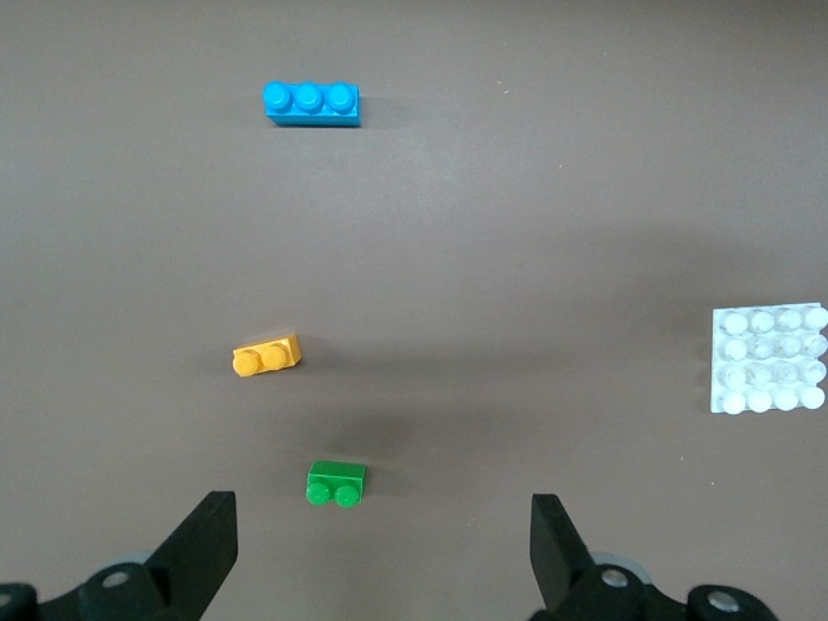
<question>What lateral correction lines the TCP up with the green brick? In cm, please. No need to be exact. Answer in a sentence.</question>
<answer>The lateral shift required before the jaws line up with the green brick is 8 cm to the left.</answer>
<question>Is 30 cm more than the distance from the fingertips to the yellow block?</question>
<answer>No.</answer>
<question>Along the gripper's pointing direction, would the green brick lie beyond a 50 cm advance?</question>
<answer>No.</answer>
